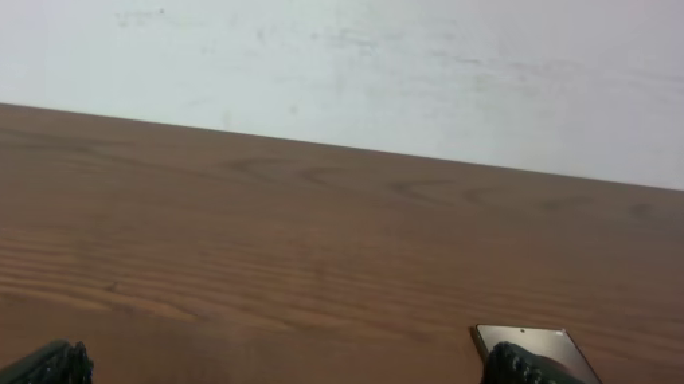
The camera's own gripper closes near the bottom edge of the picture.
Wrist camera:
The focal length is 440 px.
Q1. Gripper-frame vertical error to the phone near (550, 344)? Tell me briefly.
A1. Move 16.8 centimetres down.

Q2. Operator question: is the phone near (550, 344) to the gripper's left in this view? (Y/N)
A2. N

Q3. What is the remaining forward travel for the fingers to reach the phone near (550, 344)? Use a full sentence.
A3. Moving straight along its axis, the tool tip reaches the level of the phone near (550, 344) after 18.7 centimetres.

